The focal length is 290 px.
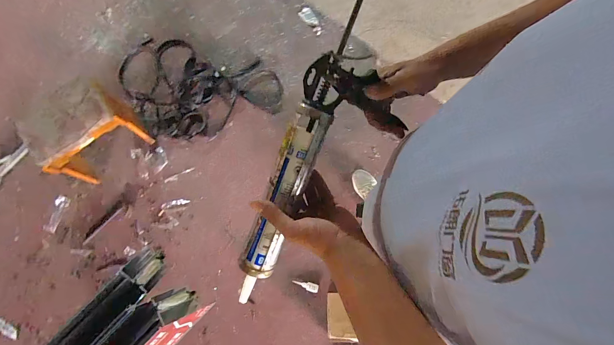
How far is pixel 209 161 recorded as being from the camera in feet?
5.013

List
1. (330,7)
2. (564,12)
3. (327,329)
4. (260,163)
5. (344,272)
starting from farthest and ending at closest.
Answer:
1. (330,7)
2. (260,163)
3. (327,329)
4. (344,272)
5. (564,12)

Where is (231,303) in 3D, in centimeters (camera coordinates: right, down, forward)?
(-35.4, 61.6, 138.8)

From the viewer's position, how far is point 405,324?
32.9cm

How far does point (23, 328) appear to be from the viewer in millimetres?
1431

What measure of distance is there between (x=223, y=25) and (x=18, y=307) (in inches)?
71.59

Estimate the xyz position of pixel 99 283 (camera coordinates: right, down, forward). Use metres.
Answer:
(-0.986, 0.528, 1.399)

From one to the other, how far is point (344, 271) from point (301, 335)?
1176 mm

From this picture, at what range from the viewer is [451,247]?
210 mm

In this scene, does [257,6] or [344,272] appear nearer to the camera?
[344,272]

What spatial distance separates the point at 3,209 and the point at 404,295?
213.6cm

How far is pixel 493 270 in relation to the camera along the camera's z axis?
17.4 cm

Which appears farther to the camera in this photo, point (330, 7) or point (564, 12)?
point (330, 7)

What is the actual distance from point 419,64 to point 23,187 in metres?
2.076

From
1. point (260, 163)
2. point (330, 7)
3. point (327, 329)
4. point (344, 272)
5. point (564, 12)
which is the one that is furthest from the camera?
point (330, 7)

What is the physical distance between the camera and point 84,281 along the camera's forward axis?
1.444 metres

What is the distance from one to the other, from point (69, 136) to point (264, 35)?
3.600 feet

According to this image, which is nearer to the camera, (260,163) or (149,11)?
(260,163)

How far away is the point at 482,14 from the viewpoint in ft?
5.854

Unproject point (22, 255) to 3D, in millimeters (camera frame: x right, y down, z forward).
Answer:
(-1490, 432, 1542)

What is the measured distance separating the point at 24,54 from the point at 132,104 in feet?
3.194

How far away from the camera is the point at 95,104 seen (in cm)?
125.0

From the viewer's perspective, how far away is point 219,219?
1481 mm
